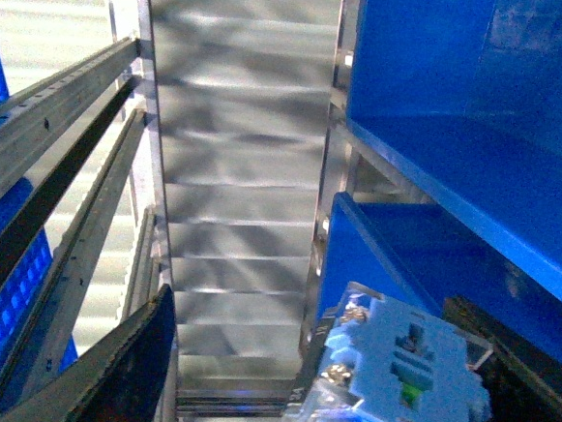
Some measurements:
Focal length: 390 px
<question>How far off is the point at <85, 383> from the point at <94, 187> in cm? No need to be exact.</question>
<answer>Roughly 64 cm in a straight line.</answer>
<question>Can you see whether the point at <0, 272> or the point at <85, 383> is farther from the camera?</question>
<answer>The point at <0, 272> is further.</answer>
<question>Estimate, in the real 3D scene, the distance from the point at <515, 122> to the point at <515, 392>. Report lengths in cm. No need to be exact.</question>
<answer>About 51 cm.</answer>
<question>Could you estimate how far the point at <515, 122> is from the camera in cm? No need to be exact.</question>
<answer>It's 49 cm away.</answer>
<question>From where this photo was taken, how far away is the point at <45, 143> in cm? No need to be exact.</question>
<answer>It's 37 cm away.</answer>
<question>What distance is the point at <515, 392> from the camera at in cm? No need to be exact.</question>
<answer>Somewhere near 7 cm.</answer>
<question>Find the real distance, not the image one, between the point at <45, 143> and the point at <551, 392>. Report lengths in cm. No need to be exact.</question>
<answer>roughly 42 cm</answer>
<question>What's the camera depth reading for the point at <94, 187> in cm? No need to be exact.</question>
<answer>It's roughly 64 cm from the lens.</answer>
